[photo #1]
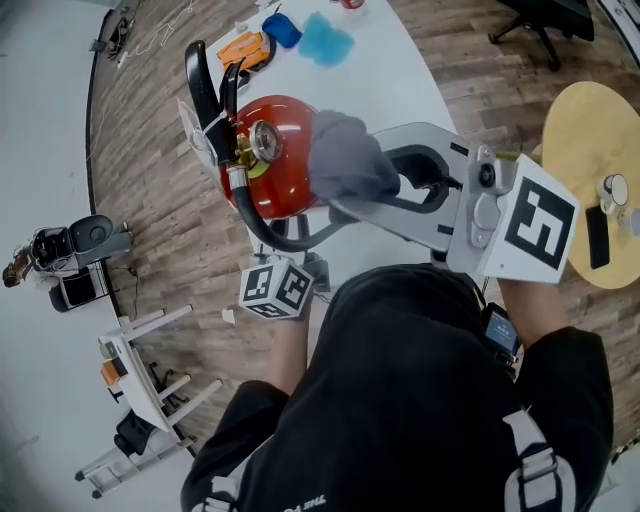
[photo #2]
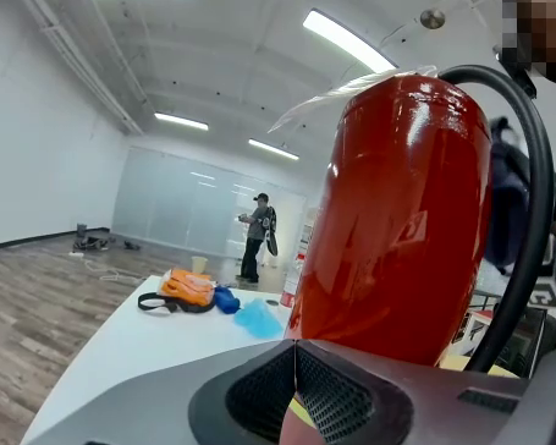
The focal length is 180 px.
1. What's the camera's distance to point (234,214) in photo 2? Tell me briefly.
Approximately 4.94 m.
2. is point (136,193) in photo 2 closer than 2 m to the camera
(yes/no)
No
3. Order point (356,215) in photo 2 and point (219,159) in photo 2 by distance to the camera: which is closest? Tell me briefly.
Going with point (356,215) in photo 2.
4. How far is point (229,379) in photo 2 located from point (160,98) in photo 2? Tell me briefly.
Looks like 5.46 m.
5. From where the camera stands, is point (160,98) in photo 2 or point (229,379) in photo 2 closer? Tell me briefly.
Looks like point (229,379) in photo 2.
